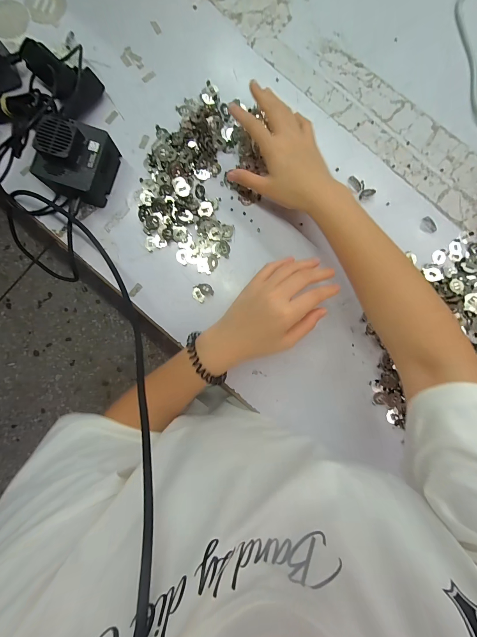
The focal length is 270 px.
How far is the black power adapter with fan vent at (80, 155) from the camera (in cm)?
32.3
